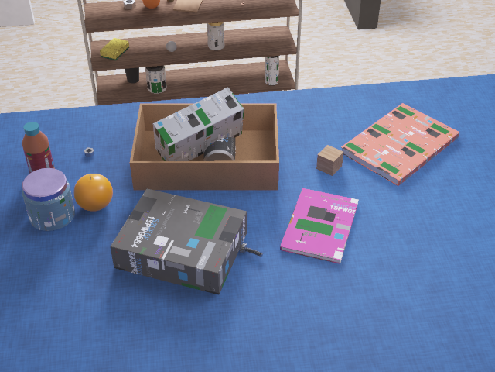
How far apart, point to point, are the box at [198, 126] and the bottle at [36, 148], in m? The distance is about 0.33 m.
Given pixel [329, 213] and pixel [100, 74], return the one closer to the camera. Pixel [329, 213] is closer to the camera.
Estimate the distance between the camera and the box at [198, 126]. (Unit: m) 1.48 m or so.
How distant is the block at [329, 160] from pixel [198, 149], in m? Estimated: 0.27 m.
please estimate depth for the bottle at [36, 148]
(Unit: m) It's 1.50 m away.
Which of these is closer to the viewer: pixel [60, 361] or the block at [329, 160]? Pixel [60, 361], it seems.
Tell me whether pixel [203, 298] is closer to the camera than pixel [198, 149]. Yes
